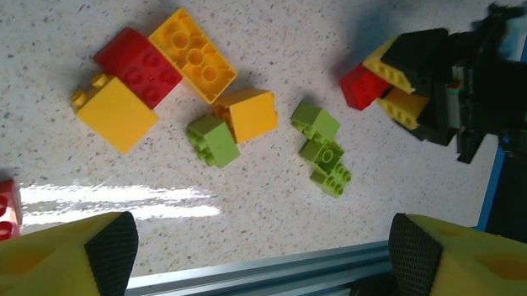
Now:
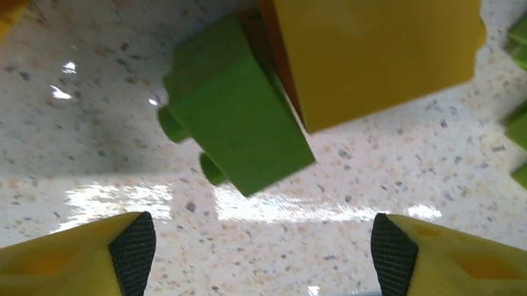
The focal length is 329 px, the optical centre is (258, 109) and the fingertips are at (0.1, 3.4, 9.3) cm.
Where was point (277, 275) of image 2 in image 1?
[219, 245]
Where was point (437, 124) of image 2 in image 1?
[276, 154]
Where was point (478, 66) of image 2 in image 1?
[284, 131]
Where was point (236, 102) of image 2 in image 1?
[220, 133]
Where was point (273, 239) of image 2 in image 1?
[217, 219]
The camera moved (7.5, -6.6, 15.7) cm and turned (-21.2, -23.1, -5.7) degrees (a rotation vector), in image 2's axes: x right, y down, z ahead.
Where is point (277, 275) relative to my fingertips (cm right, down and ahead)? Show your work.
Match in image 1: (219, 245)
Lens distortion: small
Corrected for the turn = (219, 245) rotated by (21.2, 23.1, 5.7) degrees = (347, 119)
Disparity in y = 119 − 275 = -156 px
Pixels from centre = 119 − 109 = 10 px
Depth = (focal length × move down − pixels from centre × move ahead) / disparity = (329 × (-6.6) − 10 × 15.7) / (-156) = (-2171.4 − 157) / (-156) = -2328.4 / (-156) = 14.9 cm
Right of the camera = (x − centre x) × depth / focal length = (277 − 258) × 14.9 / 329 = 0.9 cm
Down from the camera = (y − centre y) × depth / focal length = (275 − 109) × 14.9 / 329 = 7.5 cm
Offset = (right, down, depth) − fingertips = (0.9, 7.5, 14.9) − (0.1, 3.4, 9.3) = (0.8, 4.1, 5.6) cm
Between the fingers? no
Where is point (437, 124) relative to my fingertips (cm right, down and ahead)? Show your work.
Match in image 1: (276, 154)
Lens distortion: small
Corrected for the turn = (276, 154) rotated by (21.2, 23.1, 5.7) degrees = (424, 36)
Disparity in y = 36 − 124 = -88 px
Pixels from centre = 36 − 109 = -73 px
Depth = (focal length × move down − pixels from centre × move ahead) / disparity = (329 × (-6.6) − (-73) × 15.7) / (-88) = (-2171.4 − (-1146.1)) / (-88) = -1025.3 / (-88) = 11.7 cm
Right of the camera = (x − centre x) × depth / focal length = (437 − 258) × 11.7 / 329 = 6.4 cm
Down from the camera = (y − centre y) × depth / focal length = (124 − 109) × 11.7 / 329 = 0.5 cm
Offset = (right, down, depth) − fingertips = (6.4, 0.5, 11.7) − (0.1, 3.4, 9.3) = (6.3, -2.9, 2.4) cm
Between the fingers? no
